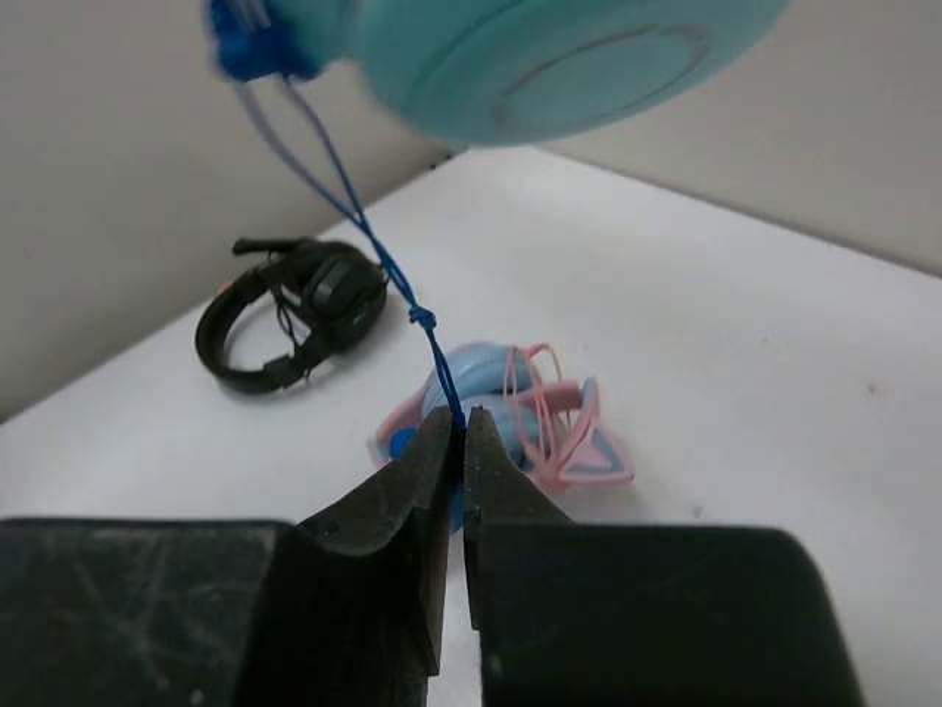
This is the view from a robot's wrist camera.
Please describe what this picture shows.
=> A dark two-fingered gripper holds a knotted blue cord attached to a blurry turquoise object, above a white surface on which black headphones and a pair of pink and light blue goggles are lying.
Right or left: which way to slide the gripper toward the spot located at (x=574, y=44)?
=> right
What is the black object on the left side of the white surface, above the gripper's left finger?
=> A pair of headphones
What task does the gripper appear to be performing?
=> Holding or pulling a blue cord
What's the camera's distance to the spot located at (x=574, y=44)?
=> roughly 0.075 m
